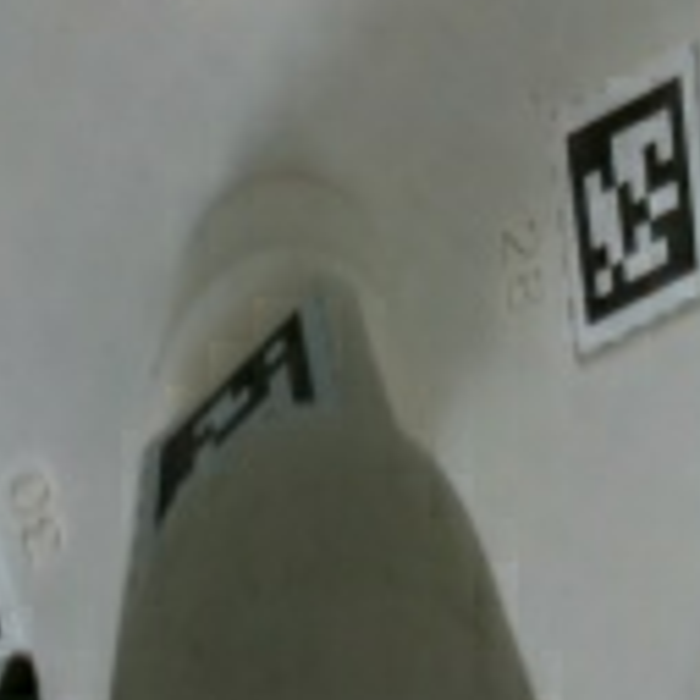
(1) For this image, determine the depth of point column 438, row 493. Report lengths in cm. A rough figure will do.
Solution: 8 cm.
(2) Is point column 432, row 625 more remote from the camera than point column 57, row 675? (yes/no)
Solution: no
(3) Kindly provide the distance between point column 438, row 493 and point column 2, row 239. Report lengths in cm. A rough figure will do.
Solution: approx 9 cm
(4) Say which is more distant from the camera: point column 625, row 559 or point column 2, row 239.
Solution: Point column 625, row 559 is farther.
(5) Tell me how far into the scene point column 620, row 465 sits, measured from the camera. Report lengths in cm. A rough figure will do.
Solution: I'd say 16 cm.
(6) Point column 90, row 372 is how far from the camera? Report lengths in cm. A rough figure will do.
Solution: Somewhere near 14 cm.
